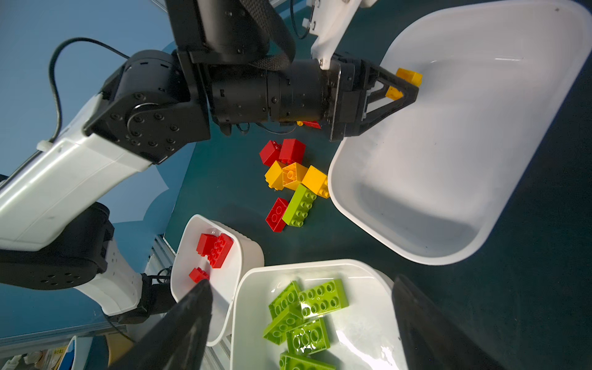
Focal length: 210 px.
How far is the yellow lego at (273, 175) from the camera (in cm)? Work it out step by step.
Actual size ≈ 4.9 cm
Edge pixels: (273, 188), (275, 161)
Size in the image = √((275 − 273)² + (188 − 161)²) = 27 px
Depth = focal length × actual size ÷ size in the image = 210 × 4.9 ÷ 27 = 38.1 cm
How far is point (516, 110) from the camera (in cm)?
21.4
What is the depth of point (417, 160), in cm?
26.4
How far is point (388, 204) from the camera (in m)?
0.271
